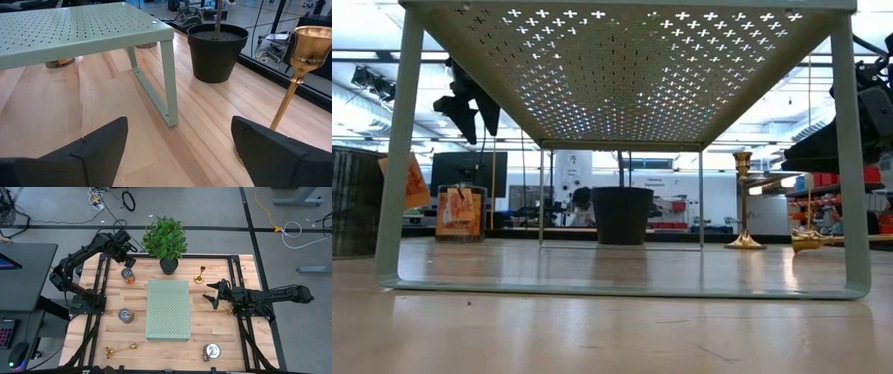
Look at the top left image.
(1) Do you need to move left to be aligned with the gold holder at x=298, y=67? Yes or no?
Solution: no
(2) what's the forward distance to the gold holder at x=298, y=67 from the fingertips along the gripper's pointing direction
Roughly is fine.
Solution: approximately 0.04 m
